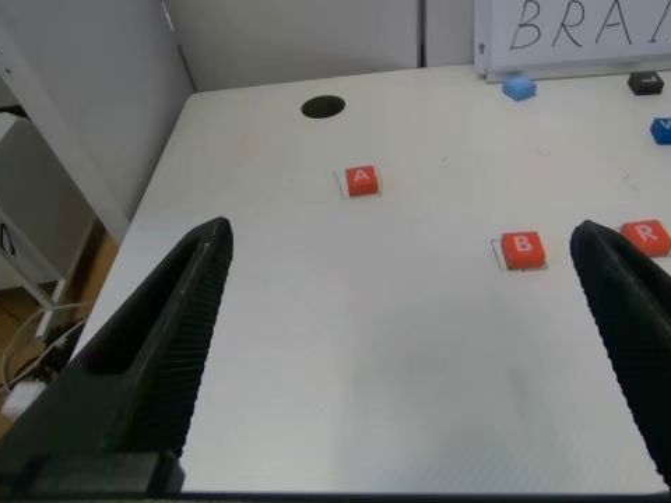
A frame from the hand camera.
> Can you tell how far the surface at (387,175) is from the camera?
Depth: 484 mm.
> Need to know the nearer one: the surface at (78,242) or the surface at (643,296).
That would be the surface at (643,296).
> What depth does the camera see the surface at (201,450) at?
It's roughly 306 mm from the lens.
> how far away is the surface at (643,296) from the surface at (387,175)
It comes to 404 mm.
> Which is closest to the camera between the surface at (215,436) and the surface at (386,192)?
It looks like the surface at (215,436) is nearer.
